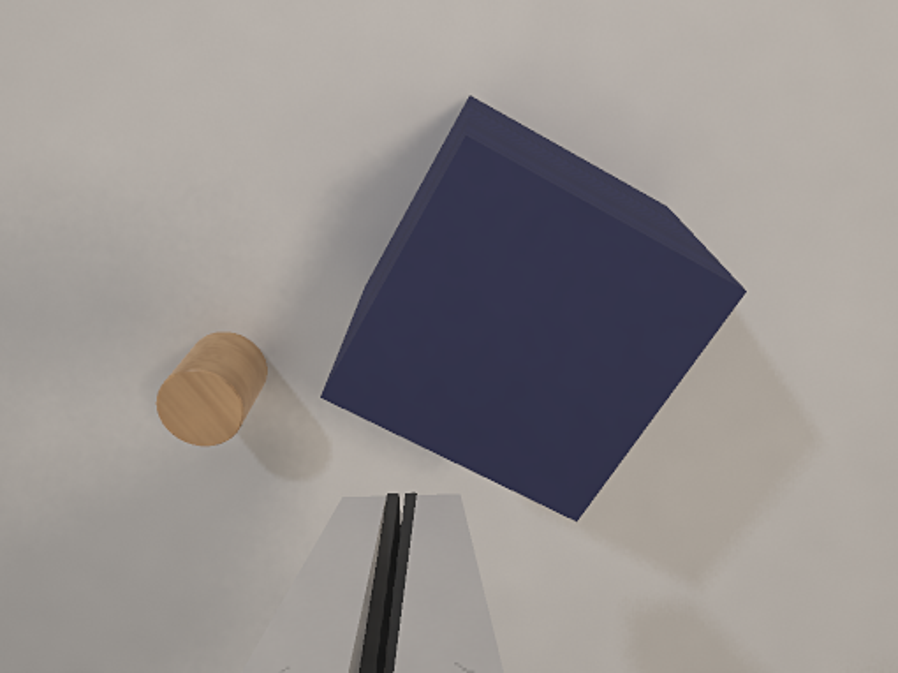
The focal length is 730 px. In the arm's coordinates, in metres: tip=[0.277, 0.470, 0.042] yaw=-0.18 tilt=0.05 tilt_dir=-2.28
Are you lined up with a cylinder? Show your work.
Cylinder: at (212, 390)
Where the gripper would land: (434, 327)
Gap right in the picture ≈ -0.048 m
Gap up in the picture ≈ -0.005 m
Picture right, in the arm's axes = (cos(yaw), sin(yaw)) = (cos(-0.18), sin(-0.18)) = (0.984, -0.179)
Picture up, in the arm's axes = (-sin(yaw), cos(yaw)) = (0.179, 0.984)
Move = gap right * picture right + gap up * picture up = -0.048 * (0.984, -0.179) + (-0.005) * (0.179, 0.984) = (-0.048, 0.004) m
New position = tip + move = (0.277, 0.470) + (-0.048, 0.004) = (0.229, 0.474) m
Length of the move = sqrt((-0.048)^2 + 0.004^2) = 0.048 m
Lined up (within 0.02 m)? 0.048 >= 0.02, so no
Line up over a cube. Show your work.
Cube: at (529, 314)
Where the gripper would land: (434, 327)
Gap right in the picture ≈ 0.020 m
Gap up in the picture ≈ 0.026 m
Picture right, in the arm's axes = (cos(yaw), sin(yaw)) = (cos(-0.18), sin(-0.18)) = (0.984, -0.179)
Picture up, in the arm's axes = (-sin(yaw), cos(yaw)) = (0.179, 0.984)
Move = gap right * picture right + gap up * picture up = 0.020 * (0.984, -0.179) + 0.026 * (0.179, 0.984) = (0.024, 0.022) m
New position = tip + move = (0.277, 0.470) + (0.024, 0.022) = (0.301, 0.492) m
Length of the move = sqrt(0.024^2 + 0.022^2) = 0.033 m
Lined up already (within 0.02 m)? 0.033 >= 0.02, so no
